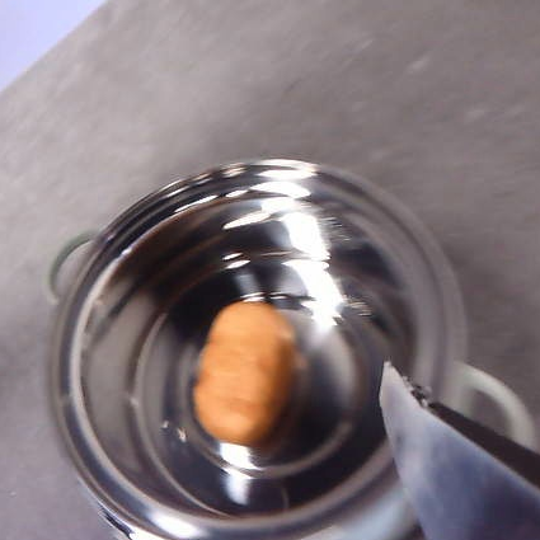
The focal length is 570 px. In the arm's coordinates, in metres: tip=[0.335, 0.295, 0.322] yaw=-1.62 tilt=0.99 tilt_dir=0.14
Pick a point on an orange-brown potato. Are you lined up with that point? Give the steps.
Orange-brown potato: pixel (245, 371)
Spot straight below the gripper: (286, 536)
Gap right in the image ≈ -0.019 m
Gap up in the image ≈ 0.096 m
Image right, in the arm's axes = (cos(yaw), sin(yaw)) = (cos(-1.62), sin(-1.62)) = (-0.049, -0.999)
Image up, in the arm's axes = (-sin(yaw), cos(yaw)) = (0.999, -0.049)
Move = gap right × image right + gap up × image up = -0.019 × (-0.049, -0.999) + 0.096 × (0.999, -0.049) = (0.097, 0.014) m
New position = tip + move = (0.335, 0.295) + (0.097, 0.014) = (0.432, 0.309) m
Distance to move = √(0.097² + 0.014²) = 0.098 m
Lined up (within 0.02 m)? 0.098 ≥ 0.02, so no
